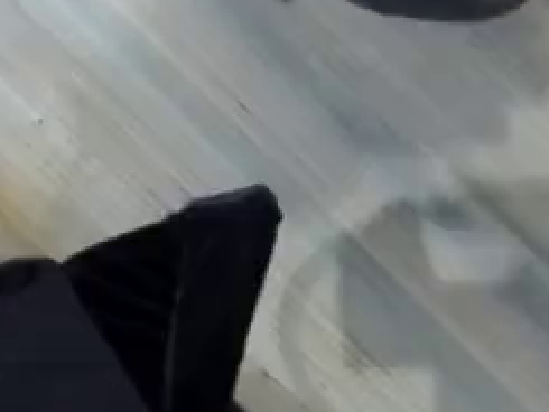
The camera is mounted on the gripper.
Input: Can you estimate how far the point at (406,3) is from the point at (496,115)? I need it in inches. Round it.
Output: 3 inches
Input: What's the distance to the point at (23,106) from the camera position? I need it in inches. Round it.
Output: 17 inches
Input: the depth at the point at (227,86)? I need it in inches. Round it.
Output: 16 inches
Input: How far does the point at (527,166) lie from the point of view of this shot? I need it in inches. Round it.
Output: 15 inches
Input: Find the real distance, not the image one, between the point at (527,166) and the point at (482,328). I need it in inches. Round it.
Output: 3 inches
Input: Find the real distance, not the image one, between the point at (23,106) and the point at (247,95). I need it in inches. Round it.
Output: 4 inches
